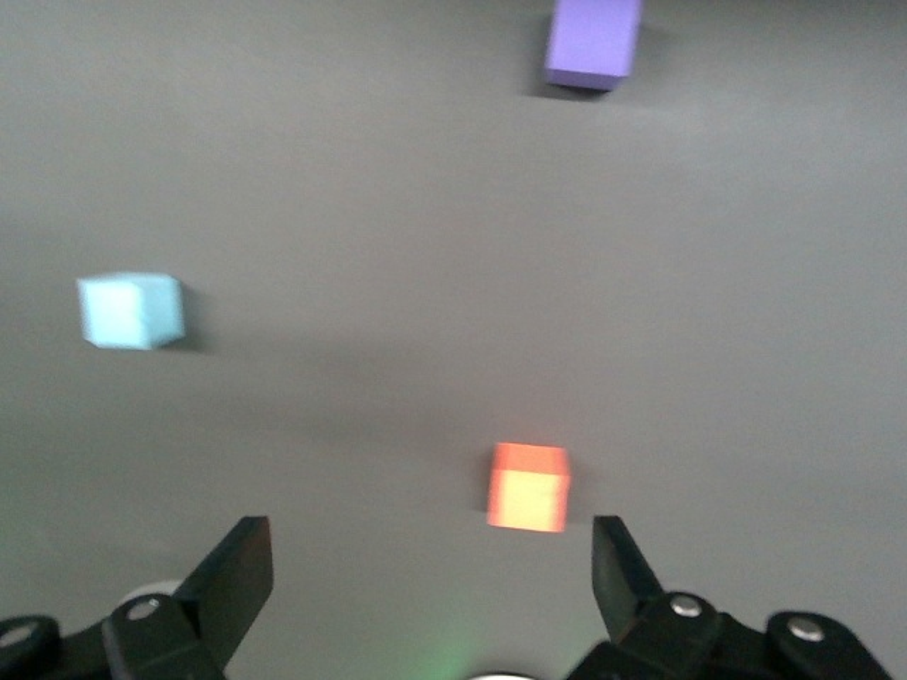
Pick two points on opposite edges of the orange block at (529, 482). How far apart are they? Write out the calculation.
Actual span ≈ 8.4 cm
Edges: (525, 529), (533, 445)
Span in pixels = √((533 − 525)² + (529 − 445)²) = 84 px
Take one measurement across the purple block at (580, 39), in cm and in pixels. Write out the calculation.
Actual span ≈ 6.5 cm
Edges: (550, 36), (633, 46)
Span in pixels = √((633 − 550)² + (46 − 36)²) = 84 px
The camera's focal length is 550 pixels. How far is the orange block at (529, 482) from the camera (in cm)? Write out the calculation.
Depth = focal length × actual span / span in pixels = 550 × 8.4 / 84 = 55.0 cm
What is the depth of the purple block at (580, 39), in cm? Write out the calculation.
Depth = focal length × actual span / span in pixels = 550 × 6.5 / 84 = 42.6 cm
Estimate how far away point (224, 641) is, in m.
0.13
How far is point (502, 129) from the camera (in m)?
0.51
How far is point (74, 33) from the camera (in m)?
0.53
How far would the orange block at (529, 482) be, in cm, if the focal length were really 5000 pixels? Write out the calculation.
Depth = focal length × actual span / span in pixels = 5000 × 8.4 / 84 = 500.0 cm
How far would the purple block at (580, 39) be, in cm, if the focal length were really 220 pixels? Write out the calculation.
Depth = focal length × actual span / span in pixels = 220 × 6.5 / 84 = 17.0 cm
